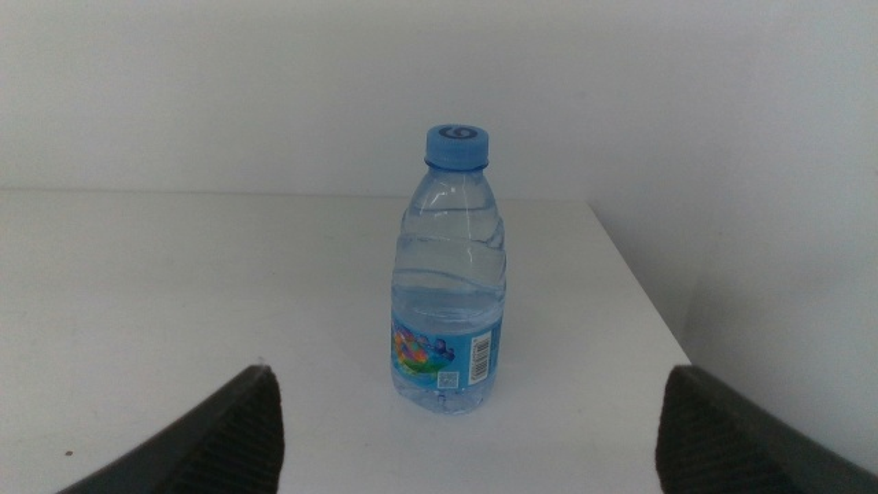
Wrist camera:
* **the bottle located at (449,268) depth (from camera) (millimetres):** 327
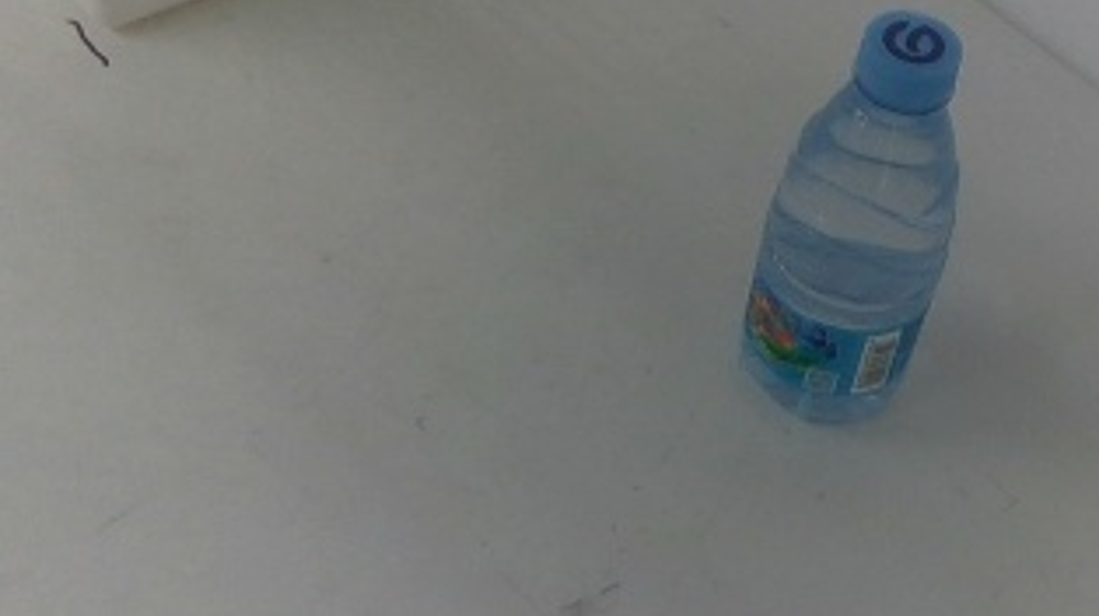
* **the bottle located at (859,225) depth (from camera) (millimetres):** 508
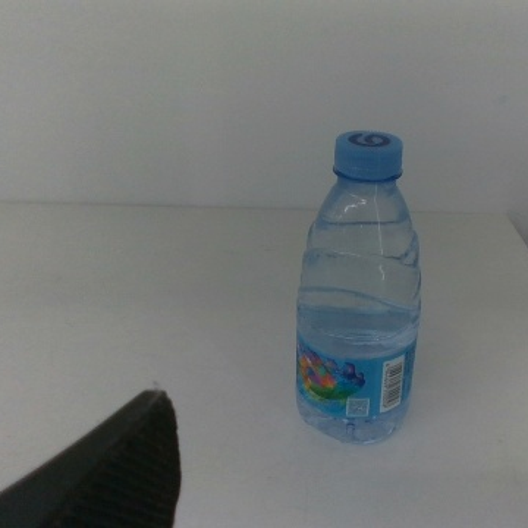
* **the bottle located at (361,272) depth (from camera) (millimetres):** 322
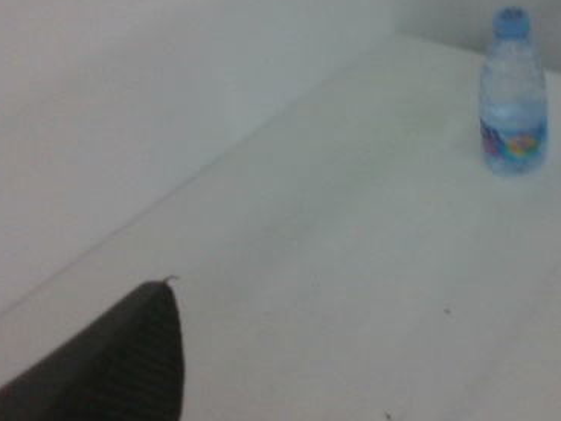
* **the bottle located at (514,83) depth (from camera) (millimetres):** 615
